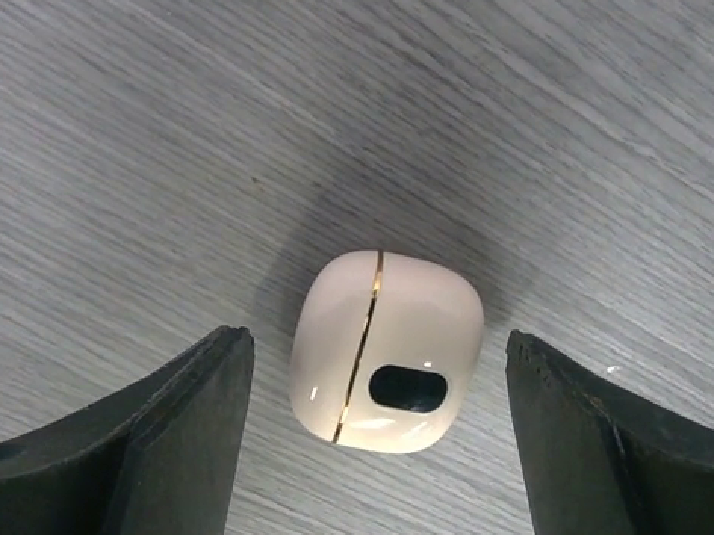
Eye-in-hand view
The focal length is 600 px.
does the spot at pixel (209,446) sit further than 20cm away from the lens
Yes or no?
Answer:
no
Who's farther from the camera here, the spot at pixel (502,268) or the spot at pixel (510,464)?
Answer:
spot at pixel (510,464)
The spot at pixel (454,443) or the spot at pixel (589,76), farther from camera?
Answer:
spot at pixel (454,443)
